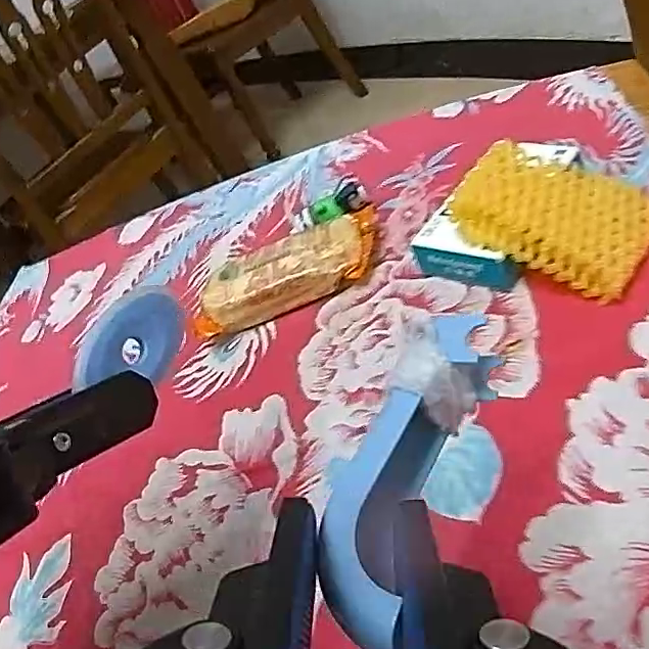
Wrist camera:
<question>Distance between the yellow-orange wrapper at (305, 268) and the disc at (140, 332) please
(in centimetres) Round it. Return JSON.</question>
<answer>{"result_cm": 13}</answer>
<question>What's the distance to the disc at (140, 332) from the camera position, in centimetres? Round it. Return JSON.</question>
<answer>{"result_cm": 20}</answer>
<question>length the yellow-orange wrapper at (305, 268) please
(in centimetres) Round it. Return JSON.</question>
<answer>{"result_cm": 10}</answer>
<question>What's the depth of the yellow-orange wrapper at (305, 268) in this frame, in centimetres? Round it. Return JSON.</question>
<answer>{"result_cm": 31}</answer>
